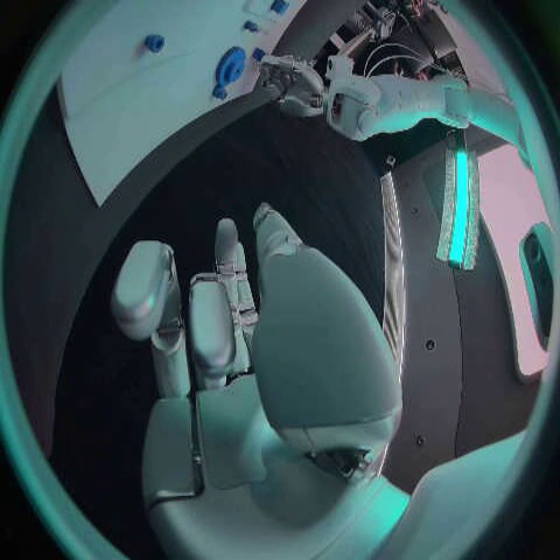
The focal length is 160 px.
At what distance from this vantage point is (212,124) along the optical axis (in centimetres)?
26.4

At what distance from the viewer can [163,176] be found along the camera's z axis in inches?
9.11
